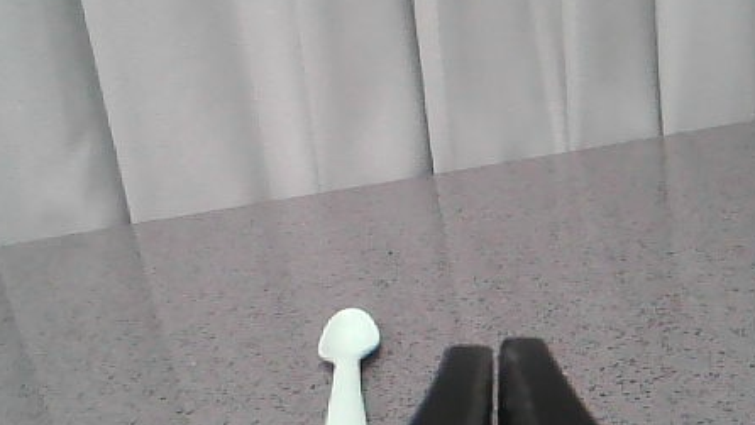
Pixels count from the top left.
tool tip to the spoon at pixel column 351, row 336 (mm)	343
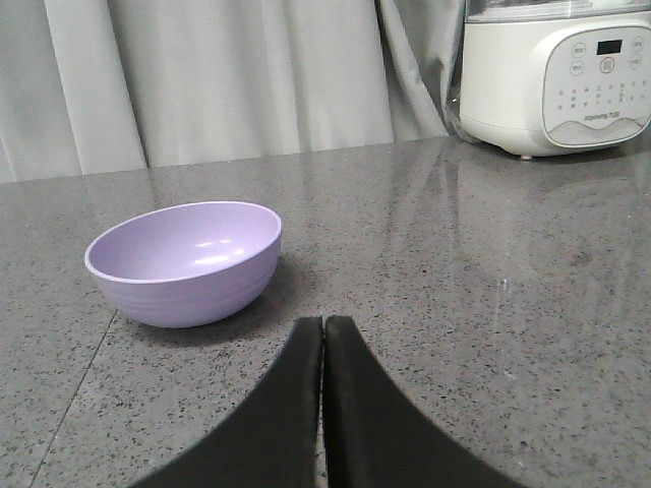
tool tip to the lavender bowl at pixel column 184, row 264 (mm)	305
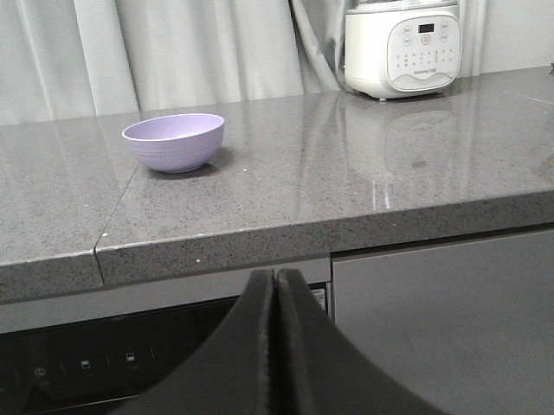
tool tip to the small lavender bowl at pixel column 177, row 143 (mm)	428
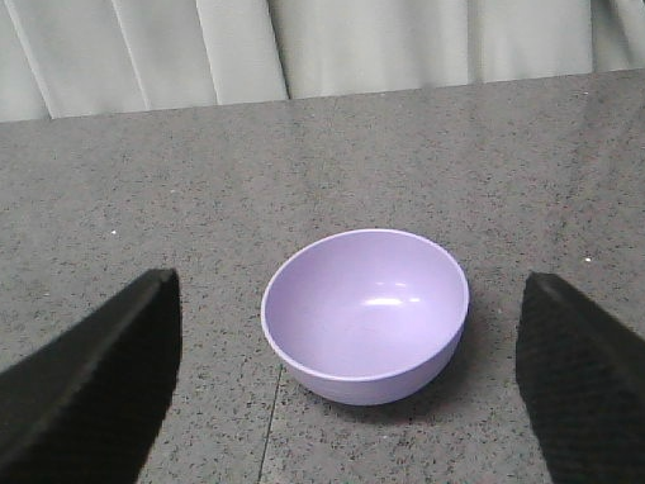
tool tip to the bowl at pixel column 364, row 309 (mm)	339
